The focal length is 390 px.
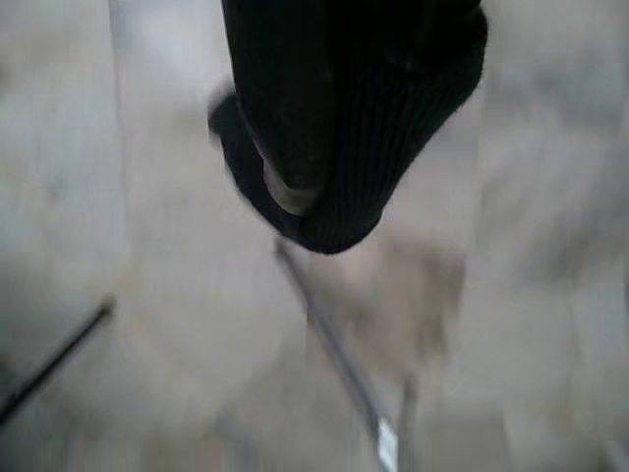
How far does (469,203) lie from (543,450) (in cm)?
65.2

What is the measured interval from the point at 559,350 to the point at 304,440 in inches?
22.85

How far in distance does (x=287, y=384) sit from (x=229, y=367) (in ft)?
0.404

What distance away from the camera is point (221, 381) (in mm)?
784

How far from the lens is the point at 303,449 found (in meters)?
0.849

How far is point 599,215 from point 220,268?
2.385 feet

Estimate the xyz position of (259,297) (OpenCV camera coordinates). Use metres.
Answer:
(-0.102, 0.106, 0.717)

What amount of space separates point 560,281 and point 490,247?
7.33 inches

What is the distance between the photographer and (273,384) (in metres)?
0.790

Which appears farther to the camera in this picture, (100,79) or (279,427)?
(279,427)

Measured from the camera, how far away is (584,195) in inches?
28.63

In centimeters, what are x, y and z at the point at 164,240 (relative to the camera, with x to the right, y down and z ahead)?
(-25.8, 0.1, 66.7)

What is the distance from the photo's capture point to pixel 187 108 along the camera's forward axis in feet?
1.974

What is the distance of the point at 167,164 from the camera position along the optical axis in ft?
2.054

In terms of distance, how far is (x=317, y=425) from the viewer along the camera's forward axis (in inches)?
32.63

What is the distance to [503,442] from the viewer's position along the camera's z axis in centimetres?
88.2

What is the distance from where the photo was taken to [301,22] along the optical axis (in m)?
0.079

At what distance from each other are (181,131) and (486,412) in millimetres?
842

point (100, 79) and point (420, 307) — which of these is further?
point (420, 307)

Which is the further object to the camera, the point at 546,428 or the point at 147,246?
the point at 546,428

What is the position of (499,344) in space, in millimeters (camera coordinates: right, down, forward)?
(383, 218, 802)
